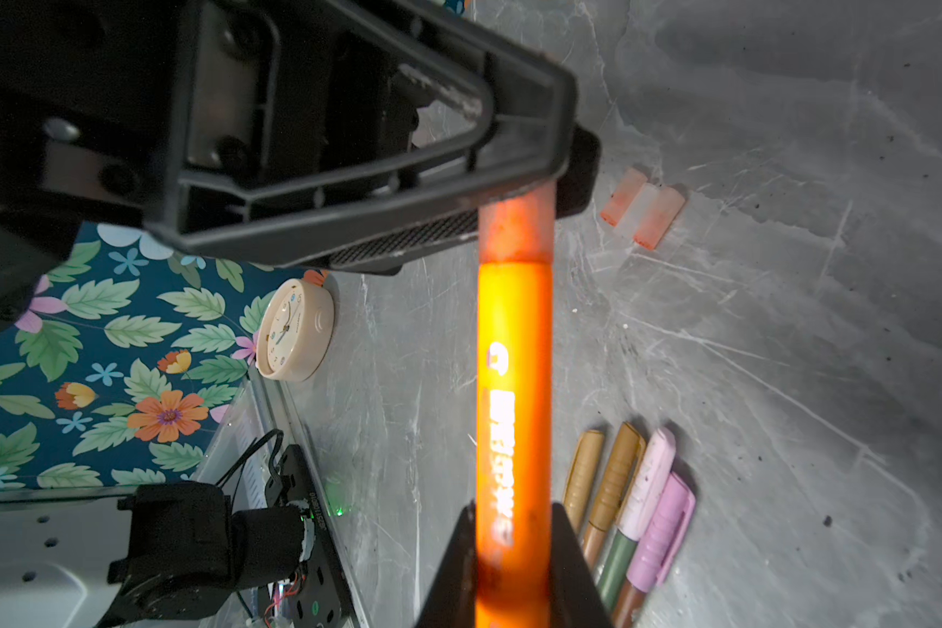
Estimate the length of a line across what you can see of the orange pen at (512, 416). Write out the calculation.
Physical size: about 1.4 cm
Endpoints: (478, 416), (551, 417)
Size in pixels = sqrt((551 - 478)^2 + (417 - 416)^2) = 73 px
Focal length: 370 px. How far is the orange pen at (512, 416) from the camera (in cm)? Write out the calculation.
Depth = focal length * physical size / size in pixels = 370 * 1.4 / 73 = 7.1 cm
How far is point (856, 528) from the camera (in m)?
0.158
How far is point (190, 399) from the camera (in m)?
0.559
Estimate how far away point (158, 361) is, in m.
0.512
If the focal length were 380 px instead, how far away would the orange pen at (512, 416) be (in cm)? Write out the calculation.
Depth = focal length * physical size / size in pixels = 380 * 1.4 / 73 = 7.3 cm
